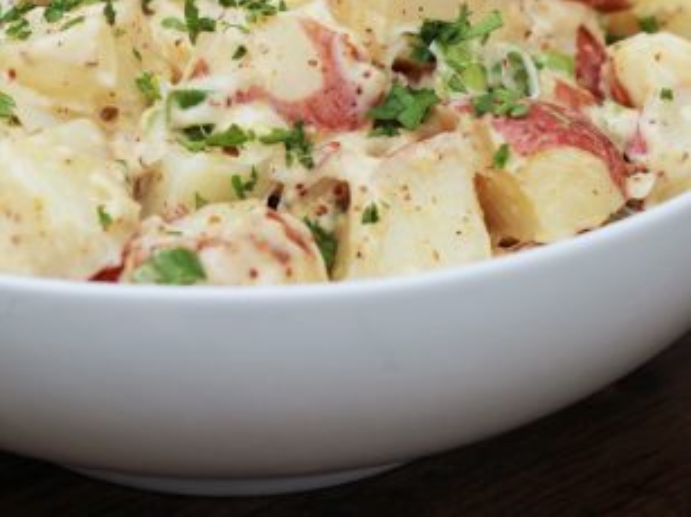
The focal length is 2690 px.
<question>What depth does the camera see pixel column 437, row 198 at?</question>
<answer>19.5 inches.</answer>
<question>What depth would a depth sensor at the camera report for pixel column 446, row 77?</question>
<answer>20.8 inches.</answer>
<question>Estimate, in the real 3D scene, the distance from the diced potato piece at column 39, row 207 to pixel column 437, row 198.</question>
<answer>2.9 inches.</answer>
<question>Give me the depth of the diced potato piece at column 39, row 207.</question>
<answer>18.8 inches.</answer>
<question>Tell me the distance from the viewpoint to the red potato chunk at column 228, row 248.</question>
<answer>18.5 inches.</answer>
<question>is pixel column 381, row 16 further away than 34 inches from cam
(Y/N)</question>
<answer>N.</answer>
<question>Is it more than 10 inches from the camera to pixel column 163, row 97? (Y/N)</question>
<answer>Y.</answer>
